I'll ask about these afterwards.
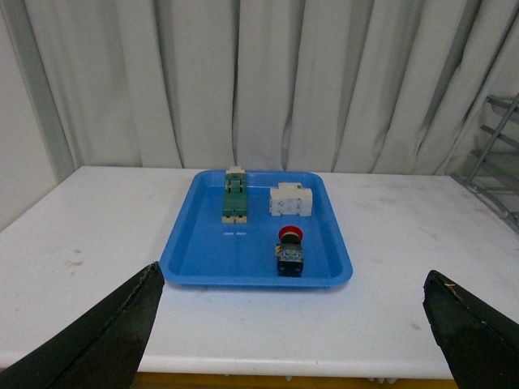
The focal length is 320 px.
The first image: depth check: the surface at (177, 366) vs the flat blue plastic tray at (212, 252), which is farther flat blue plastic tray at (212, 252)
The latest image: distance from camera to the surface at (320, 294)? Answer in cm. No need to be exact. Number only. 45
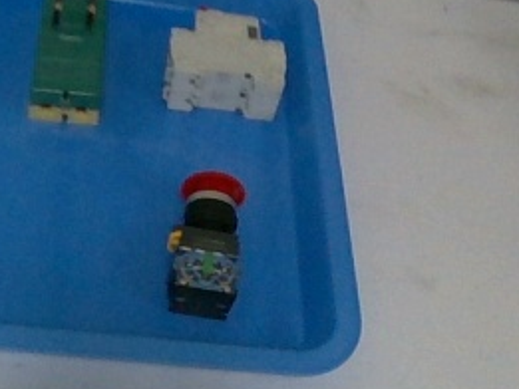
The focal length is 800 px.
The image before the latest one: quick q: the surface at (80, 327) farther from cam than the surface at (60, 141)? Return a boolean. False
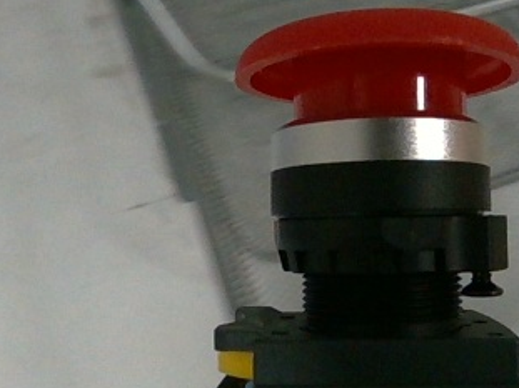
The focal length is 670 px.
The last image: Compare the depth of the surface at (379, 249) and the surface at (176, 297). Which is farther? surface at (176, 297)
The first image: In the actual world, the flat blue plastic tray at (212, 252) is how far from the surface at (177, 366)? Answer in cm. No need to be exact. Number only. 19
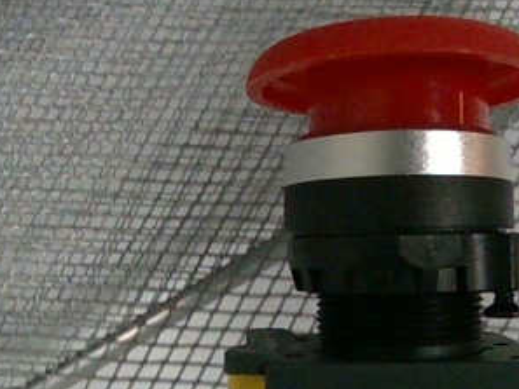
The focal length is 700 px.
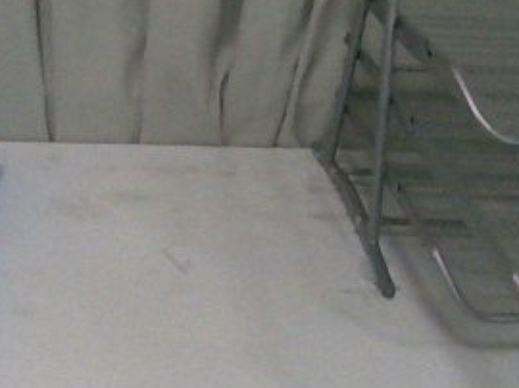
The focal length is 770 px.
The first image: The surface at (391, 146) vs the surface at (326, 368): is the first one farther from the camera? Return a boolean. True
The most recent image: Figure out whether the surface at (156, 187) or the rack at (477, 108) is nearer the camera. rack at (477, 108)
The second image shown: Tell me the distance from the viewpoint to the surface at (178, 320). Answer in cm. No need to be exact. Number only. 42
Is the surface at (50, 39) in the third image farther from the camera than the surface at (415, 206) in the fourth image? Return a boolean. True
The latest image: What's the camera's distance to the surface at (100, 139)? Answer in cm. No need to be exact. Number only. 80
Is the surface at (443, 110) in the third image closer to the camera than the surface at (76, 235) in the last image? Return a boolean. True
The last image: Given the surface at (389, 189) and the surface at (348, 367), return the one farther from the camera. surface at (389, 189)
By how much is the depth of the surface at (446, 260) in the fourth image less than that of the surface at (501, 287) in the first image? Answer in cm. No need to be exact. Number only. 39
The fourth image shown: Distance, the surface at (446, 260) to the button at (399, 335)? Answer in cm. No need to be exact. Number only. 1
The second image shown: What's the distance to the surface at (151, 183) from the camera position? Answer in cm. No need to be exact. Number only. 47
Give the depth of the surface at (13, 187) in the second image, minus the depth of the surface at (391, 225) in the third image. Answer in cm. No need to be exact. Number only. 38
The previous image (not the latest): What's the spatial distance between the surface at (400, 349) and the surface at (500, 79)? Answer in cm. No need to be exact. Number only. 3
